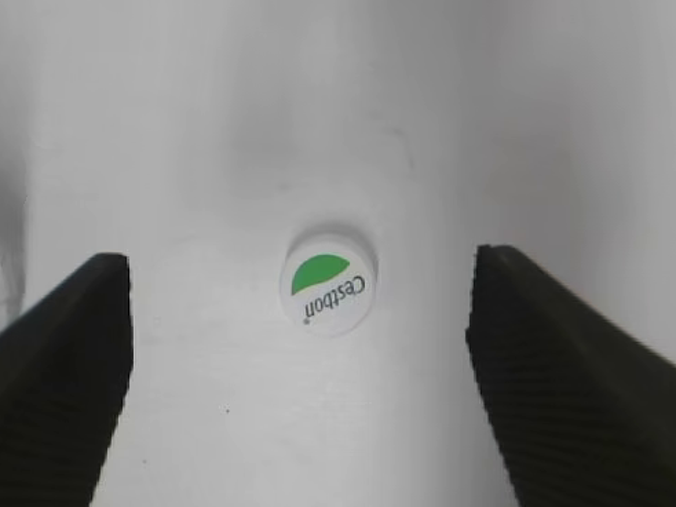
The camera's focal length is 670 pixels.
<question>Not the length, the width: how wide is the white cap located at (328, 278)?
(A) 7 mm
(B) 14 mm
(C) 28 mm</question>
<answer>C</answer>
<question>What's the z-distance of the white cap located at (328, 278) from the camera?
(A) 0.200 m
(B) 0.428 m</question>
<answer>A</answer>
